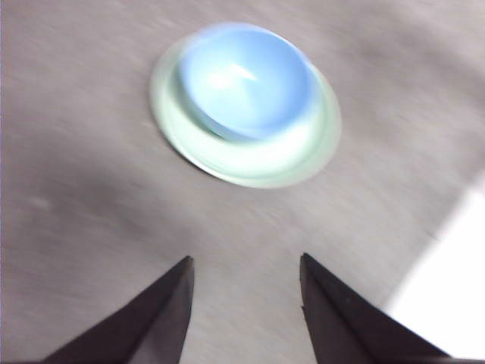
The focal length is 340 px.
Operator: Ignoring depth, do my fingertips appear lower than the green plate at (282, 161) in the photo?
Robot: yes
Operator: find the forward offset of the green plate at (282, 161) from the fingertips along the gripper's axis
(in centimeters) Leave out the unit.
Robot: 26.3
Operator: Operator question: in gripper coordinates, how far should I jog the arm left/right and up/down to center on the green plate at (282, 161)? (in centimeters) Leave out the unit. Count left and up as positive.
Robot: -3.7, -4.1
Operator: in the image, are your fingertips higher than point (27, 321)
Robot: yes
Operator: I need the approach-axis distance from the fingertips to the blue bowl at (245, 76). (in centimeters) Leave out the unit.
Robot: 32.0
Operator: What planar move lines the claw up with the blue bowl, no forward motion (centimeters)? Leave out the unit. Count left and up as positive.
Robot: 0.5, 4.6
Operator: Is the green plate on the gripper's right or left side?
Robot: right
